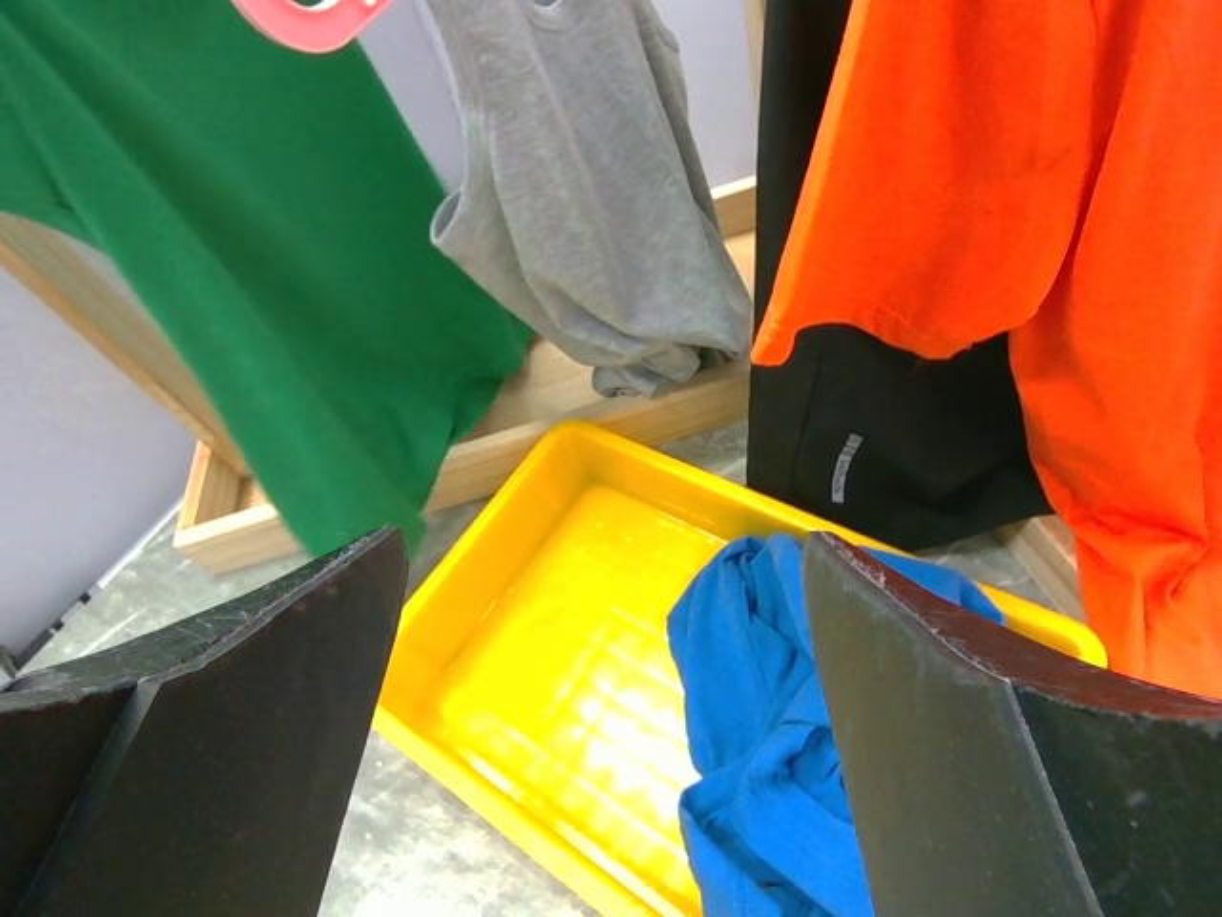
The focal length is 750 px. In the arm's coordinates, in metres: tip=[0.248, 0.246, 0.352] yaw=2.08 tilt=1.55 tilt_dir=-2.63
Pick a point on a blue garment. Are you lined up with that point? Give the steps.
Blue garment: pixel (766, 820)
Going straight down, the gripper lands at: (775, 854)
Offset right in the image ≈ -0.002 m
Offset up in the image ≈ 0.016 m
Image right, in the arm's axes = (cos(yaw), sin(yaw)) = (cos(2.08), sin(2.08)) = (-0.487, 0.873)
Image up, in the arm's axes = (-sin(yaw), cos(yaw)) = (-0.873, -0.487)
Move = offset right × image right + offset up × image up = -0.002 × (-0.487, 0.873) + 0.016 × (-0.873, -0.487) = (-0.013, -0.010) m
New position = tip + move = (0.248, 0.246) + (-0.013, -0.010) = (0.235, 0.236) m
Distance to move = √((-0.013)² + (-0.010)²) = 0.016 m
Lined up (within 0.02 m)? 0.016 < 0.02, so yes
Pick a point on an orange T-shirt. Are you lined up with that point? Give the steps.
Orange T-shirt: pixel (1016, 172)
Going straight down, the gripper lands at: (775, 854)
Offset right in the image ≈ 0.145 m
Offset up in the image ≈ 0.194 m
Image right, in the arm's axes = (cos(yaw), sin(yaw)) = (cos(2.08), sin(2.08)) = (-0.487, 0.873)
Image up, in the arm's axes = (-sin(yaw), cos(yaw)) = (-0.873, -0.487)
Move = offset right × image right + offset up × image up = 0.145 × (-0.487, 0.873) + 0.194 × (-0.873, -0.487) = (-0.240, 0.032) m
New position = tip + move = (0.248, 0.246) + (-0.240, 0.032) = (0.008, 0.278) m
Distance to move = √((-0.240)² + 0.032²) = 0.242 m
Lined up (within 0.02 m)? 0.242 ≥ 0.02, so no
